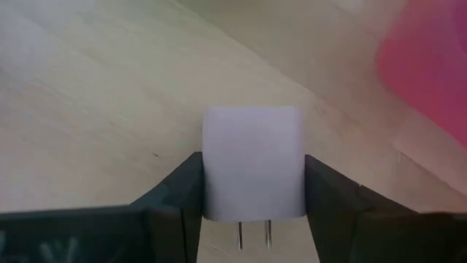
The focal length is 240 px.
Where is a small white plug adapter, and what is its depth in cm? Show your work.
Position in the image: (252, 164)
Edges: (205, 178), (303, 176)
Size in pixels = √((303 − 205)² + (178 − 176)²) = 98 px
Physical size ≈ 3.9 cm
Distance = focal length × physical size ÷ size in pixels = 240 × 3.9 ÷ 98 = 9.6 cm
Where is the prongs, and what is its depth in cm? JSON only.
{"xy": [240, 235], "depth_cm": 11.0}
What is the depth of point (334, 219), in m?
0.076
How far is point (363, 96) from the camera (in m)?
0.124
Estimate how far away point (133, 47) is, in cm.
11.5
